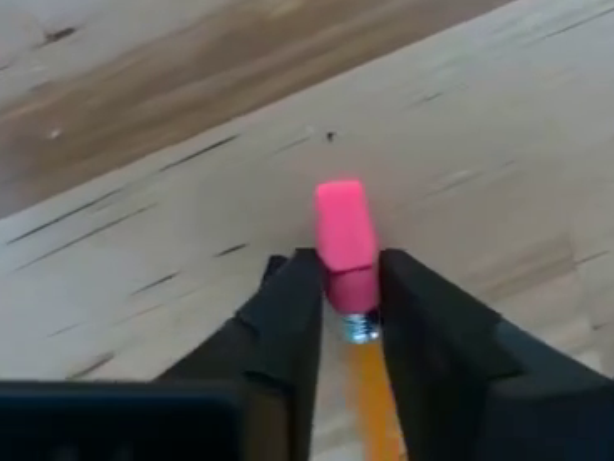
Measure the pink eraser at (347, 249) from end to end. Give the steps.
Real span ≈ 2.4 cm
Endpoints: (345, 180), (350, 312)
Span in pixels = √((350 − 345)² + (312 − 180)²) = 132 px
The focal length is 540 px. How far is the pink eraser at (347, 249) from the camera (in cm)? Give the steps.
Distance = focal length × real span / span in pixels = 540 × 2.4 / 132 = 9.8 cm
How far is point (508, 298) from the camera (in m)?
0.106
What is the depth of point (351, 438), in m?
0.115
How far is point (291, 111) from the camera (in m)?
0.093
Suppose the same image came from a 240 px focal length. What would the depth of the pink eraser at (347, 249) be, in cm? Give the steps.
Distance = focal length × real span / span in pixels = 240 × 2.4 / 132 = 4.4 cm
